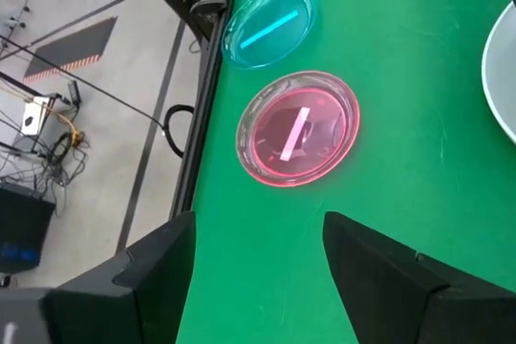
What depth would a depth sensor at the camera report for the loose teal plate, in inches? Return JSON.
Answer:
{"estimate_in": 19.1}
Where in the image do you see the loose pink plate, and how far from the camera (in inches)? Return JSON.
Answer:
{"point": [298, 129], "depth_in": 15.1}
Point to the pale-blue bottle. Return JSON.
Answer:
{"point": null}
